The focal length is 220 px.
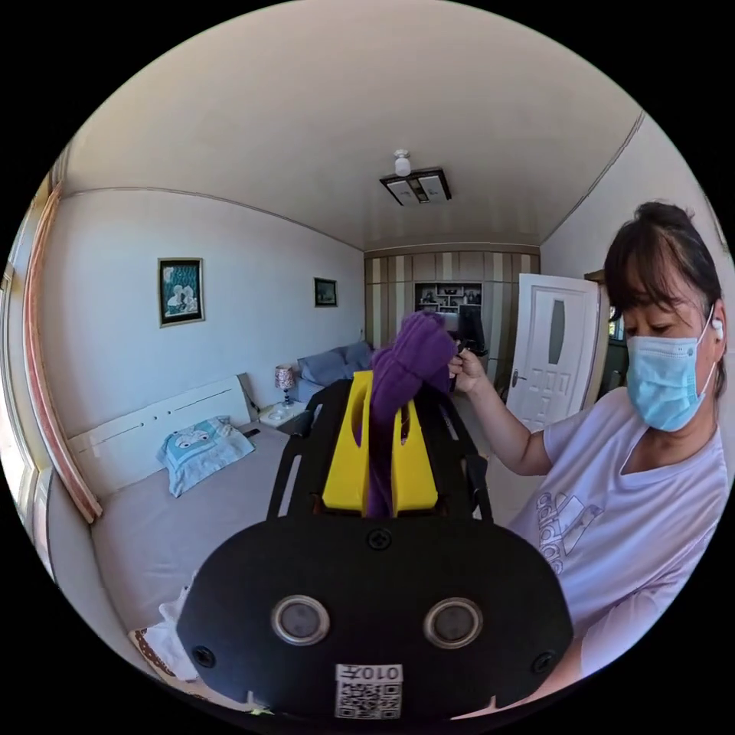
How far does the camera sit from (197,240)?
1.49 meters

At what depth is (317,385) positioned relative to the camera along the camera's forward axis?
2.72 metres

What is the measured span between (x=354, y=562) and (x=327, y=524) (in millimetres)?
13

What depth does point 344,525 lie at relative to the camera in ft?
0.16

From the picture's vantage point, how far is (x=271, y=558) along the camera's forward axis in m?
0.04

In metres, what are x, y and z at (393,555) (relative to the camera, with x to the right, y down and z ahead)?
(0.006, 0.046, 0.043)

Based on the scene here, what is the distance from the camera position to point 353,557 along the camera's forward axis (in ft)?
0.14

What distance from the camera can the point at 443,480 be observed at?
6.7cm

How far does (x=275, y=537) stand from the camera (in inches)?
1.78

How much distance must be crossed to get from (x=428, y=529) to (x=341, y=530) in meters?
0.02

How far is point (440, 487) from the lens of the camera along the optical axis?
0.07 metres

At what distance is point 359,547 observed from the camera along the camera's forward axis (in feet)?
0.15

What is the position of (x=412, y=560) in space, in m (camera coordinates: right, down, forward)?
(0.011, 0.047, 0.041)

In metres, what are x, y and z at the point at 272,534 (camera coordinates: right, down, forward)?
(-0.027, 0.044, 0.046)
